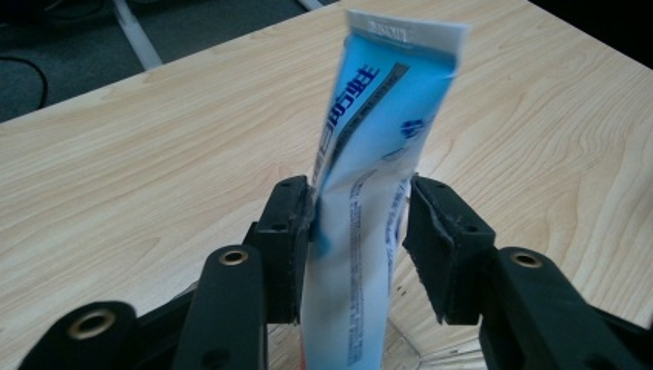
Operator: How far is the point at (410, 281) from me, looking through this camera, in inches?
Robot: 9.1 inches
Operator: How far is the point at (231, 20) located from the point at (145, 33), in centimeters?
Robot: 35.6 centimeters
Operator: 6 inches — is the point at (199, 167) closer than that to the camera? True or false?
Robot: false
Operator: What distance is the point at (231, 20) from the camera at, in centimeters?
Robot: 145.6 centimeters
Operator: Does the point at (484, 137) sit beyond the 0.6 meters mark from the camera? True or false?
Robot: false
